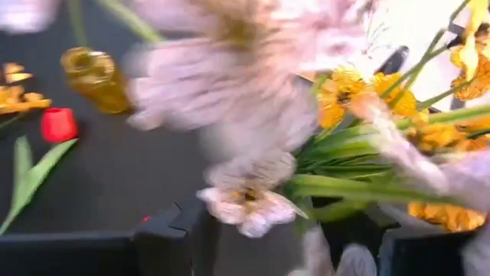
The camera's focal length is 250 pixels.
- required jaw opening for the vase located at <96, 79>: 2.3 inches.
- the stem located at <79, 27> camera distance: 16.5 inches.
